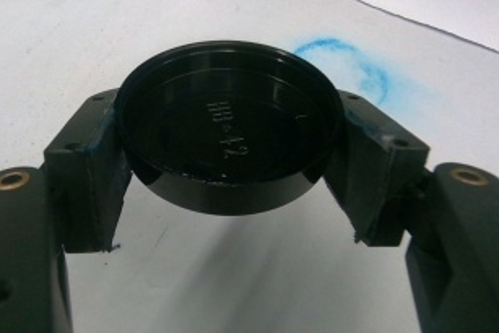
In reality, the rigid black cap at x=229, y=125 is 5.0 cm wide.
Looking through the camera, the rigid black cap at x=229, y=125 is about 9.1 cm away.
